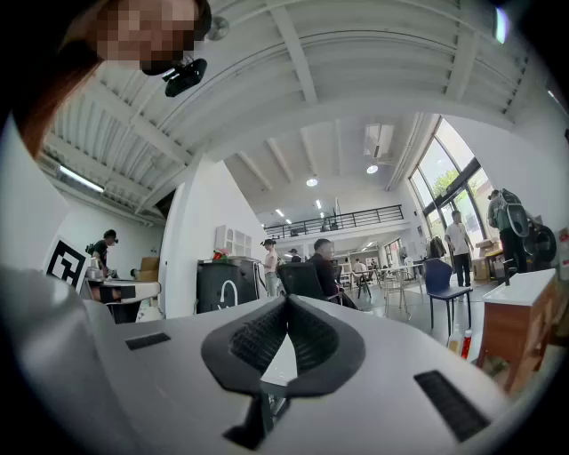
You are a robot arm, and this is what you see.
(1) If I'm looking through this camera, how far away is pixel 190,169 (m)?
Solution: 1.53 m.
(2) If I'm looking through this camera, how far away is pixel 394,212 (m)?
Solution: 5.93 m.
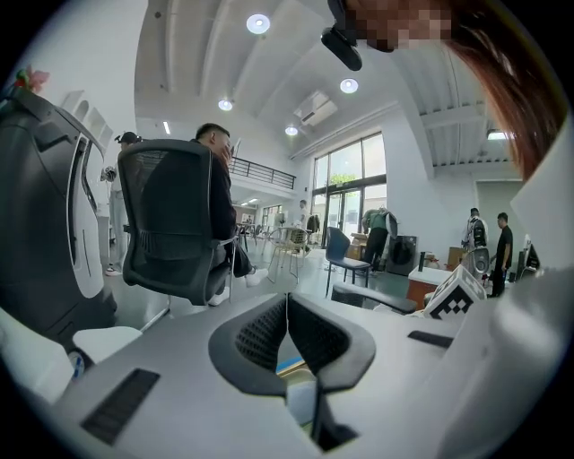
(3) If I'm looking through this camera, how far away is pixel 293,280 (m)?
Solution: 1.95 m.
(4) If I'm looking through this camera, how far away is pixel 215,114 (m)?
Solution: 4.52 m.
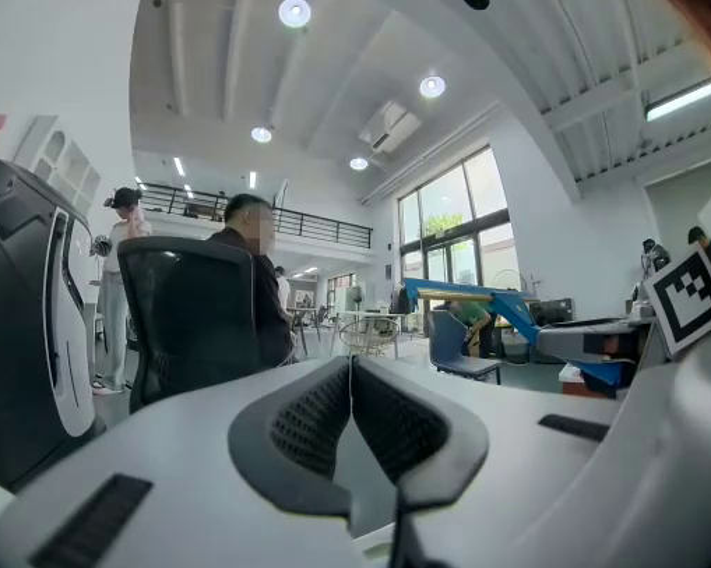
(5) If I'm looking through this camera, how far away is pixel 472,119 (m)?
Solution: 3.71 m.
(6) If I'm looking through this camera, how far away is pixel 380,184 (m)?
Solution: 6.59 m.
